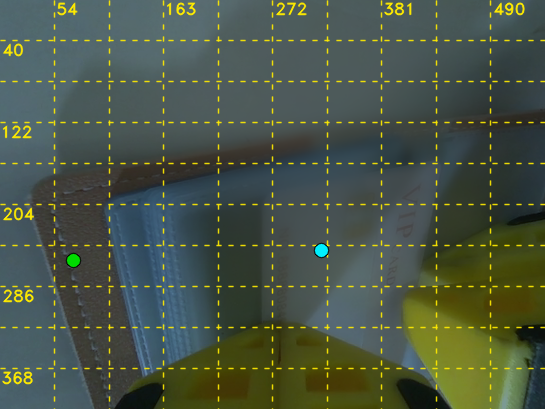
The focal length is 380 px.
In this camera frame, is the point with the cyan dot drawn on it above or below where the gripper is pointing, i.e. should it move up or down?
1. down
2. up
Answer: 2.
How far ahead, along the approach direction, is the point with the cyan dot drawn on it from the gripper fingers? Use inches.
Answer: 0.3 inches
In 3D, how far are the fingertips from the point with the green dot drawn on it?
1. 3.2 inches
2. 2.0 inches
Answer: 2.
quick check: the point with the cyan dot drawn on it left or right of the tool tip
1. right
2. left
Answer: 1.
